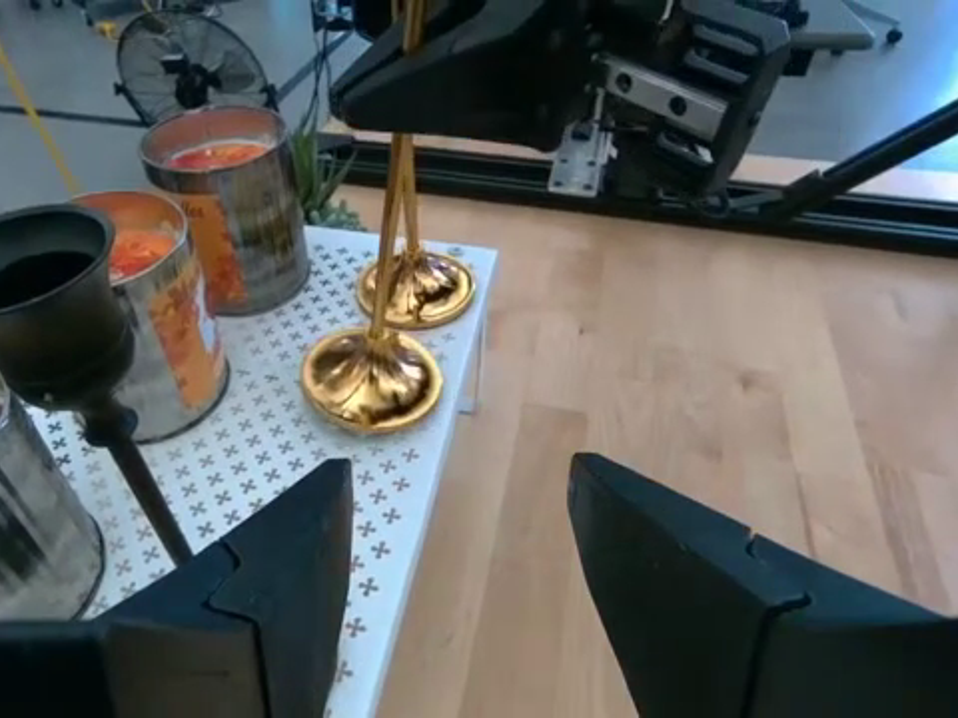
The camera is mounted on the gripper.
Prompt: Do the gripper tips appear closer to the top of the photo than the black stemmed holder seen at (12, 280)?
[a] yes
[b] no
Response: b

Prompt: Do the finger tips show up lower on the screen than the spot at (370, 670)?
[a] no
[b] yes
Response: a

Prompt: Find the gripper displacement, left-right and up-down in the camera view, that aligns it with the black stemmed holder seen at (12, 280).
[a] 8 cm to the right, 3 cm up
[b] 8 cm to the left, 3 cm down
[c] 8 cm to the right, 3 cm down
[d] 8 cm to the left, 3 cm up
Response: d

